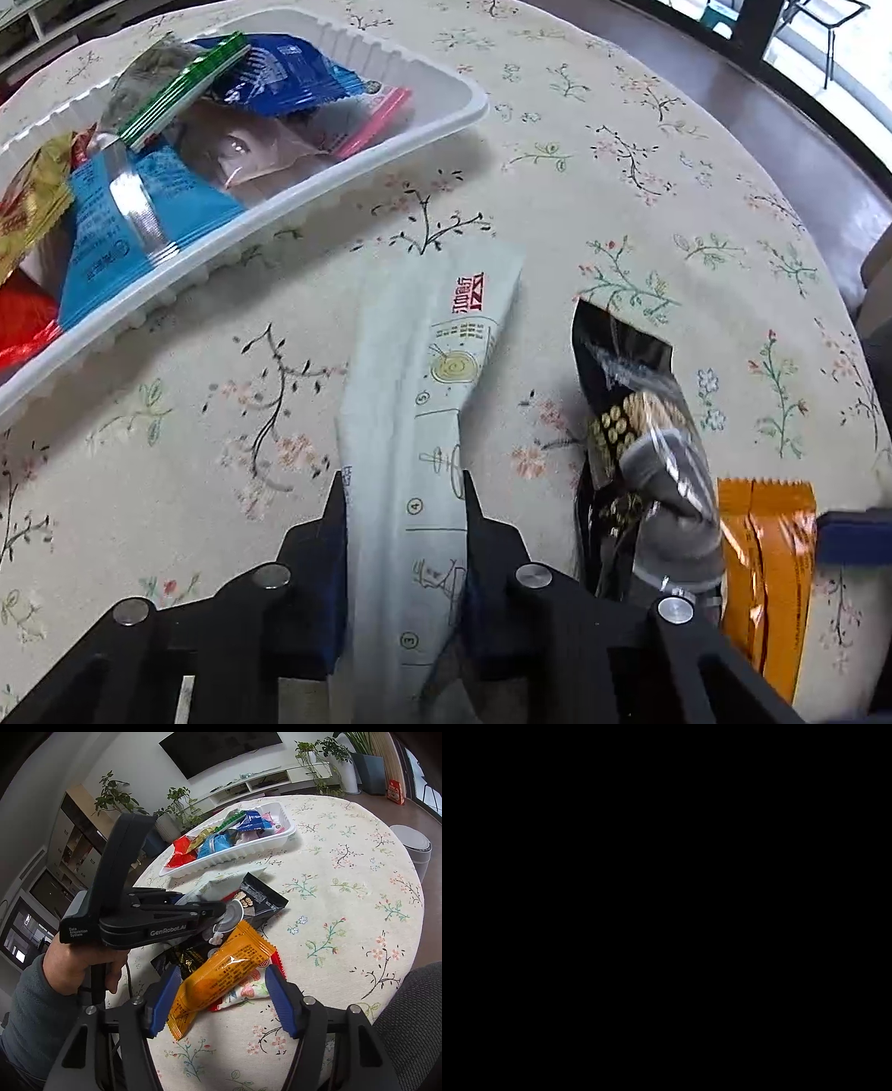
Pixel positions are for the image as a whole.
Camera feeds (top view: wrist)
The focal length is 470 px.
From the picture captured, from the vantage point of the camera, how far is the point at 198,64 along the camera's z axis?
13.6 cm

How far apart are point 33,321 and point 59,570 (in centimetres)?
8.8

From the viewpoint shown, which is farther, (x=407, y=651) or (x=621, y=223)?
(x=621, y=223)

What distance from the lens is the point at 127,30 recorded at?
10.85 inches

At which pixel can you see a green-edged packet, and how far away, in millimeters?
(188, 88), 137 millimeters

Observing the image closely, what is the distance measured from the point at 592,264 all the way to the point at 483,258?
0.04m

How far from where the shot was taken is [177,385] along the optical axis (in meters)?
0.13

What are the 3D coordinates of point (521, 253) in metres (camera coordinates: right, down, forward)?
(0.027, -0.038, 0.161)

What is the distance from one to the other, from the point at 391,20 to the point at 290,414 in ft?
0.95

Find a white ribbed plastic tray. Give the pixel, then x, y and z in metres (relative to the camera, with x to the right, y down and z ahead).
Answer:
(336, 178), at (-0.035, -0.061, 0.143)

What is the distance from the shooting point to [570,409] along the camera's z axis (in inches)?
5.43

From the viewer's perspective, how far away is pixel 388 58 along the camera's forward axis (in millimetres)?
200

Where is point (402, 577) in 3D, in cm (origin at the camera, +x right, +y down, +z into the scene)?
(-0.7, 3.7, 7.3)

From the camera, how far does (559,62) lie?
0.25m

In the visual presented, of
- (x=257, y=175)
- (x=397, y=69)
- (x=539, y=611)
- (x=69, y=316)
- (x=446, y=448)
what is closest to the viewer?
(x=539, y=611)

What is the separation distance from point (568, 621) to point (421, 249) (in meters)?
0.13

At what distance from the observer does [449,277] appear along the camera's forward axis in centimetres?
14.1

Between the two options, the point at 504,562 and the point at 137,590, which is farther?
the point at 137,590

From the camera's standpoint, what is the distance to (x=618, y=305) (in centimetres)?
15.8
